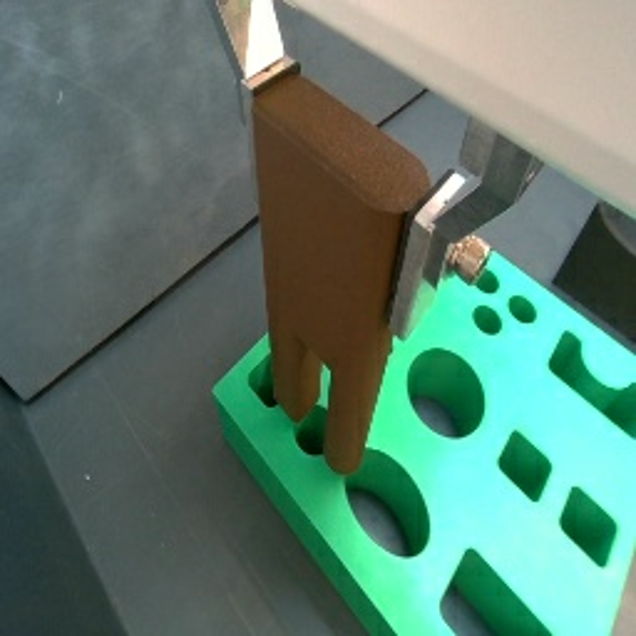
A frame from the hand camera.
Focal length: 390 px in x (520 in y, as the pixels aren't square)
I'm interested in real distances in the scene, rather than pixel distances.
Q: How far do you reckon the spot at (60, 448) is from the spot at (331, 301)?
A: about 25.3 centimeters
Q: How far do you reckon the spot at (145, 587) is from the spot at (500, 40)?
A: about 28.0 centimeters
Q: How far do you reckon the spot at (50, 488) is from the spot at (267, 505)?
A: about 15.0 centimeters
